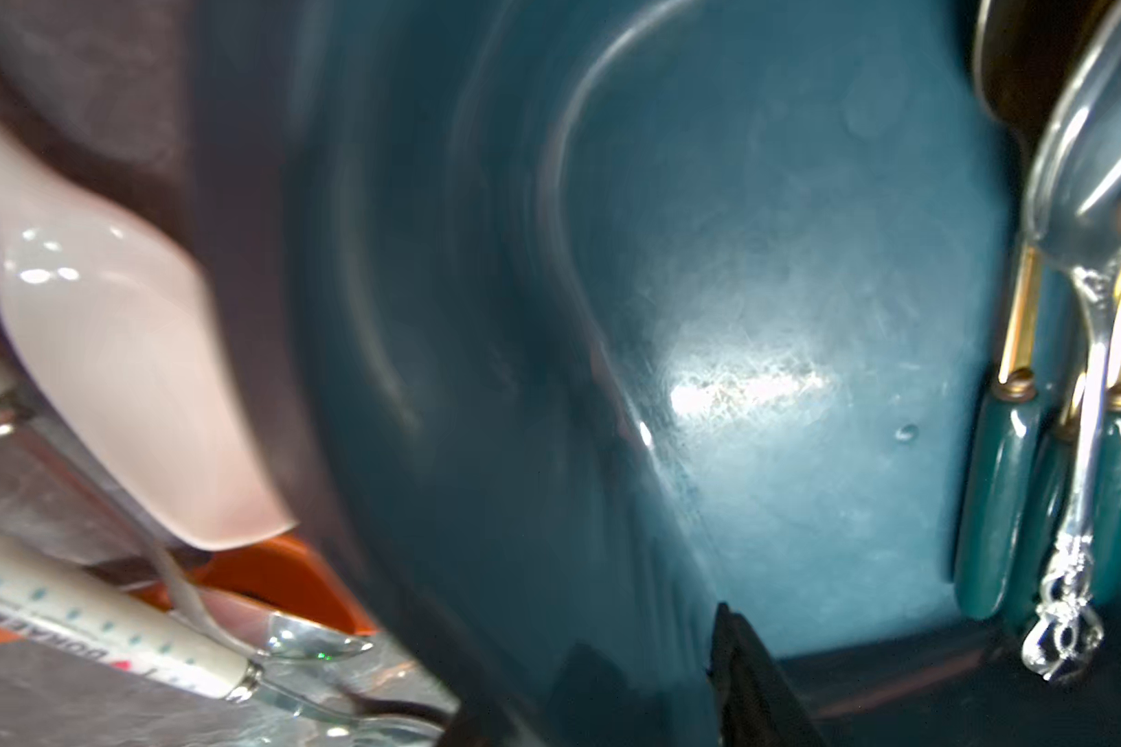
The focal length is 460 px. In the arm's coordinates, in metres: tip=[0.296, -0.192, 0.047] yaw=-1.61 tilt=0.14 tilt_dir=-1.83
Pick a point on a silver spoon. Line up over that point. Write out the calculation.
Silver spoon: pixel (1087, 431)
Where the gripper would land: (613, 520)
Error right in the picture ≈ 0.112 m
Error up in the picture ≈ 0.026 m
Picture right, in the arm's axes = (cos(yaw), sin(yaw)) = (cos(-1.61), sin(-1.61)) = (-0.039, -0.999)
Picture up, in the arm's axes = (-sin(yaw), cos(yaw)) = (0.999, -0.039)
Move = error right × picture right + error up × picture up = 0.112 × (-0.039, -0.999) + 0.026 × (0.999, -0.039) = (0.022, -0.113) m
Target = tip + move = (0.296, -0.192) + (0.022, -0.113) = (0.318, -0.305) m
Length of the move = √(0.022² + (-0.113)²) = 0.115 m
Lined up before moving (within 0.02 m)? 0.115 ≥ 0.02, so no
